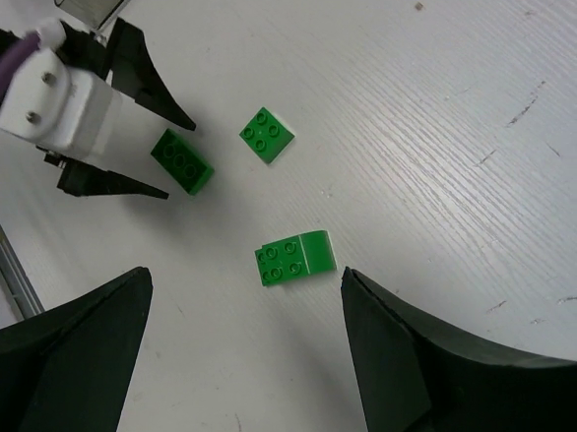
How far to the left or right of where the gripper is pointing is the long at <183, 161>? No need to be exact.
Left 7 centimetres
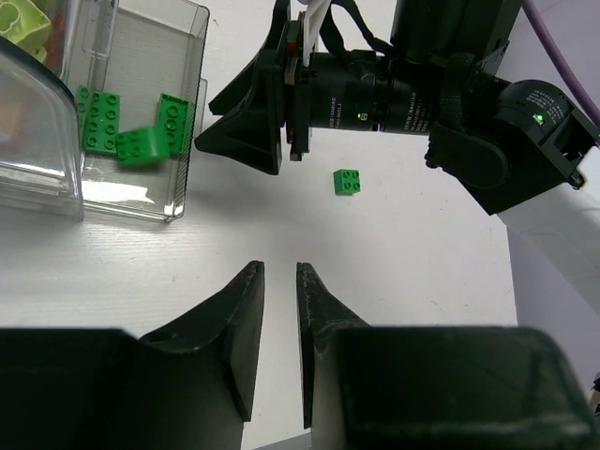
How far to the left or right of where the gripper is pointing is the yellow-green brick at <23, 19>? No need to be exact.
Left 18 centimetres
